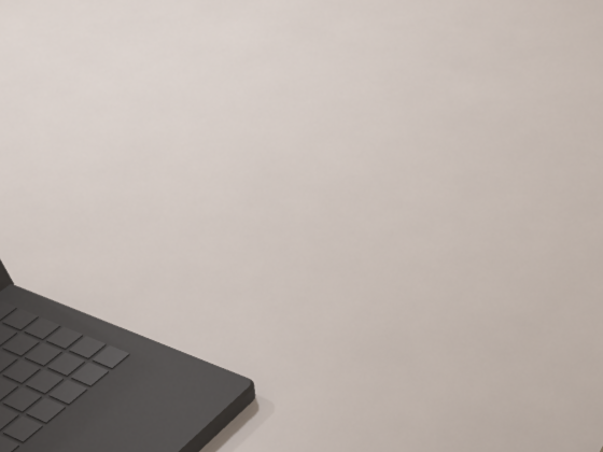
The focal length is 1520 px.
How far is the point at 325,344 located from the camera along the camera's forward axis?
0.928 meters

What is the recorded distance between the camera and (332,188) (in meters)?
1.078

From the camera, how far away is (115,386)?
89.0 cm

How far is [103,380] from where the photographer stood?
89.6cm

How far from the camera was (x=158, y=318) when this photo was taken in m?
0.965

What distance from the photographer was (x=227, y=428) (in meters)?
0.870

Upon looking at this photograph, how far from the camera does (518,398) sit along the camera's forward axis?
2.863ft

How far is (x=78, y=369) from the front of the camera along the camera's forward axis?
90.7 centimetres
